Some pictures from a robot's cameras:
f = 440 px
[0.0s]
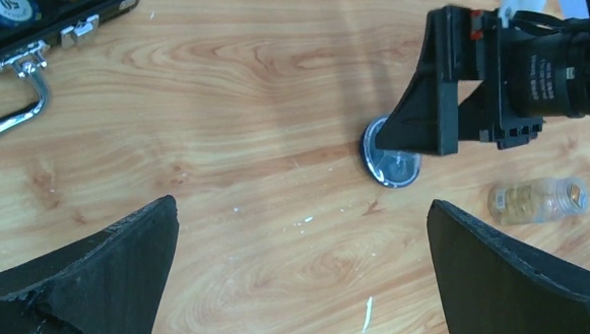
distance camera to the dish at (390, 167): 0.438 metres
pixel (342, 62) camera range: 0.454 metres
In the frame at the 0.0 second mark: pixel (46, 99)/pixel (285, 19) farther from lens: pixel (285, 19)
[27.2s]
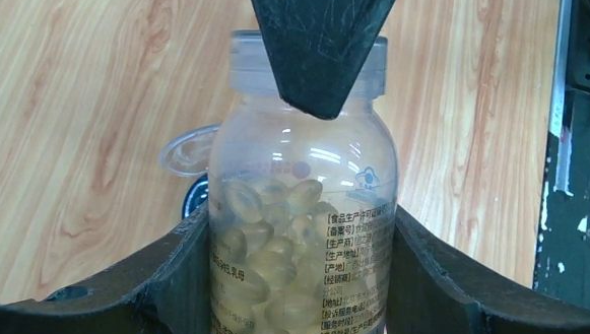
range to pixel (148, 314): 0.073 metres
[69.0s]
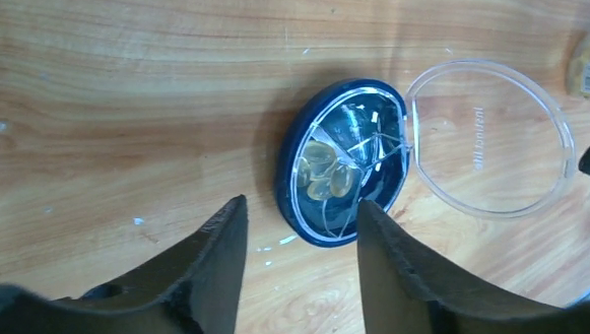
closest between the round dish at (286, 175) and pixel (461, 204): the round dish at (286, 175)
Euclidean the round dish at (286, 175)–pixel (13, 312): 0.139 metres
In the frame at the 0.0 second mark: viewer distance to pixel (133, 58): 0.348 metres
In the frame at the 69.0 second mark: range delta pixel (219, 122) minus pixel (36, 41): 0.041 metres
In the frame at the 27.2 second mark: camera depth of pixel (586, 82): 0.396 metres
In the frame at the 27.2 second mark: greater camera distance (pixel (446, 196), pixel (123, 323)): pixel (446, 196)
